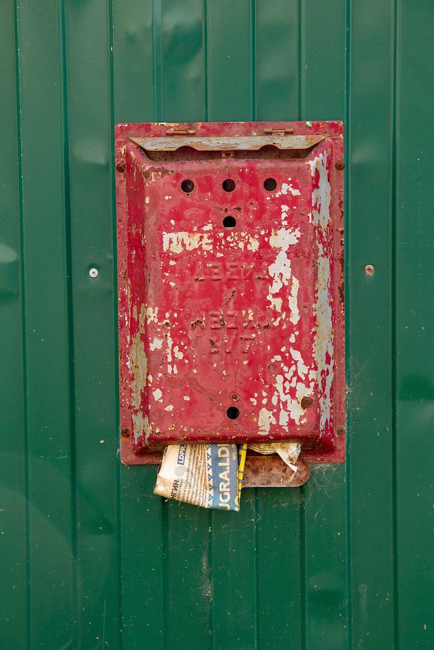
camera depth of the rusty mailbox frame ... 36.4 inches
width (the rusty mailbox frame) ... 9.5 inches
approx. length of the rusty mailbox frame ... 14.6 inches
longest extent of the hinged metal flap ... 8.1 inches
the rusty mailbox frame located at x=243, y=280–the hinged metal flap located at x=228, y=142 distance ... 6.0 inches
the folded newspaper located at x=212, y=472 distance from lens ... 38.2 inches
